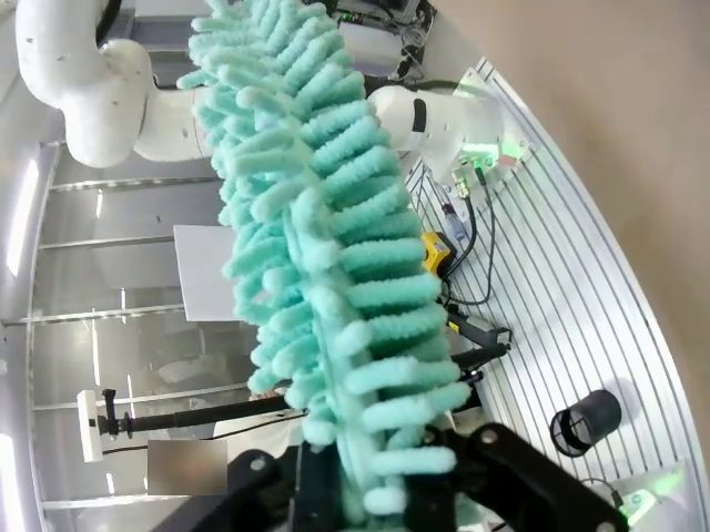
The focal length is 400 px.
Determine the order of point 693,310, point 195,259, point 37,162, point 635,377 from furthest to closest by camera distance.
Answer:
point 37,162 > point 195,259 > point 635,377 > point 693,310

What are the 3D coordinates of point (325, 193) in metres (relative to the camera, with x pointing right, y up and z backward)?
(-0.009, 0.023, -0.111)

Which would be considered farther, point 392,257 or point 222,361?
point 222,361

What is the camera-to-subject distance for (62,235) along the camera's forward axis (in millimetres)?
2651

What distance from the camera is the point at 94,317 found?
262.3 centimetres

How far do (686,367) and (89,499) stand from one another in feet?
10.520

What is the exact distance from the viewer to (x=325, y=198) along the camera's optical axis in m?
0.111

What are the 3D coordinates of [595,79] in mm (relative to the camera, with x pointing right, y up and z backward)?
(287, 233, -375)

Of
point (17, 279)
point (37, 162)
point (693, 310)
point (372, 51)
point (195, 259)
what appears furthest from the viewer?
point (37, 162)

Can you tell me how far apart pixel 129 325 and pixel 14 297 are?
992 mm

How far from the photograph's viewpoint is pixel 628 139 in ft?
1.158

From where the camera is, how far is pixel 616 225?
1.267 feet

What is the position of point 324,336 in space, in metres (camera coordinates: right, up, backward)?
(-0.008, -0.017, -0.105)

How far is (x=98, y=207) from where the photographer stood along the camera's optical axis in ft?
9.464

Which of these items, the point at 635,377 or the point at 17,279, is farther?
the point at 17,279

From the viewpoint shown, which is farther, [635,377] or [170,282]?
[170,282]

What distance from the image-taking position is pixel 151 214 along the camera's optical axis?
3128mm

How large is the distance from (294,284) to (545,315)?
0.656m

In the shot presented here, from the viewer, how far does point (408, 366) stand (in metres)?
0.097

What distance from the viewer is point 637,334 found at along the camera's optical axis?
486 millimetres

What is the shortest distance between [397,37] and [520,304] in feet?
6.085

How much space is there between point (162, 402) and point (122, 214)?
162.2 centimetres

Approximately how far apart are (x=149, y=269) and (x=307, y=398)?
3339 mm
